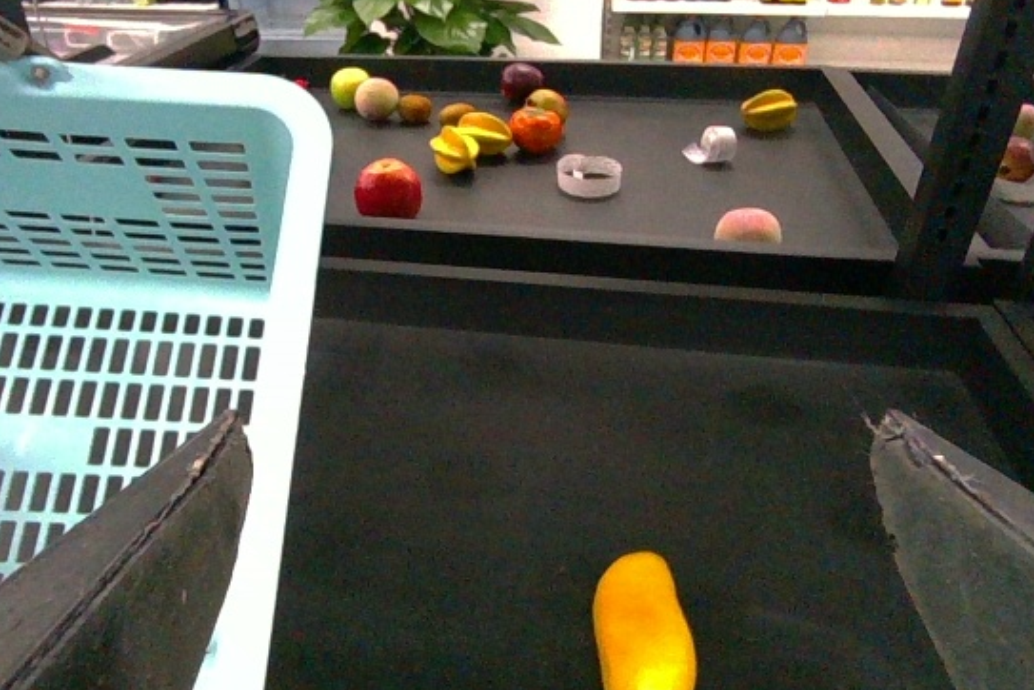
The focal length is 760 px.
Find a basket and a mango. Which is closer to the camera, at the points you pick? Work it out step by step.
Basket: pixel (65, 174), depth ≈ 38.5 cm
Mango: pixel (644, 631), depth ≈ 48.9 cm
Compare the depths: 38.5 < 48.9
Closer to the camera: basket
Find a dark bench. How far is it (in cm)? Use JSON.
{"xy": [501, 460], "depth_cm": 68.7}
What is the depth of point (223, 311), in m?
0.497
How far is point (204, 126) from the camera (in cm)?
34.9
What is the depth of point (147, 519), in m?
0.078
